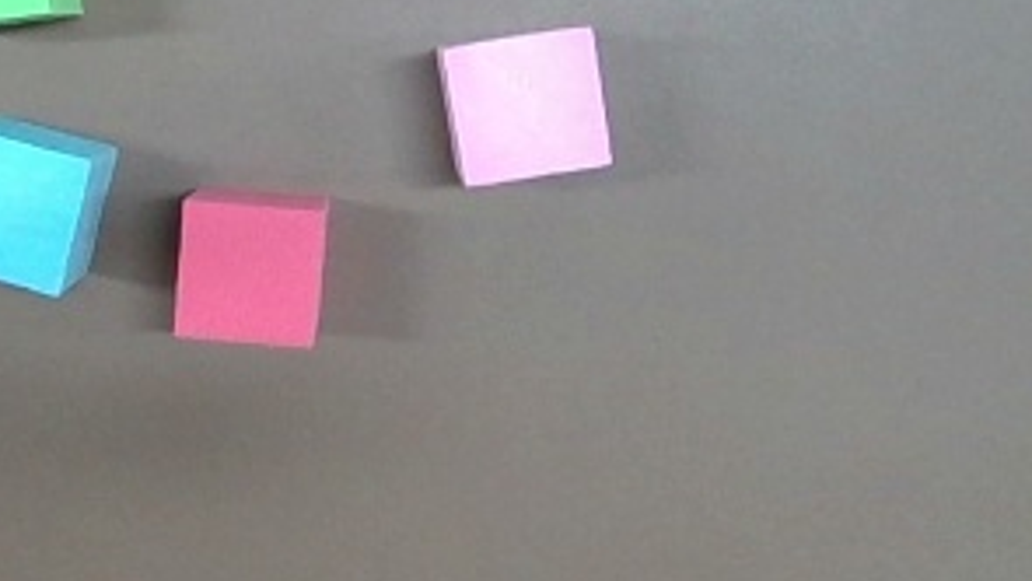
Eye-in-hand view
- To tow the red block at (250,246) closer to the centre of the photo, which side of it should the rope be tied to, right or left?
- right
- As a diptych made by cutting this image in two, which panel omits the light blue block at (26,194), right or left?
- right
- Pulling the red block at (250,246) toward the side edge of the photo it's closest to: right or left?
- left
